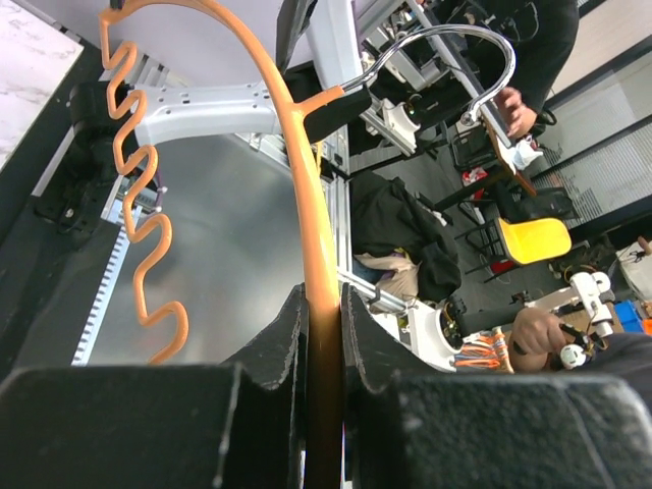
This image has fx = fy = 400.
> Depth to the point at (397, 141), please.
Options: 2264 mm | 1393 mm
1393 mm
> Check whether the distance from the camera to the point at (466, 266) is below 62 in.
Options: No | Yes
No
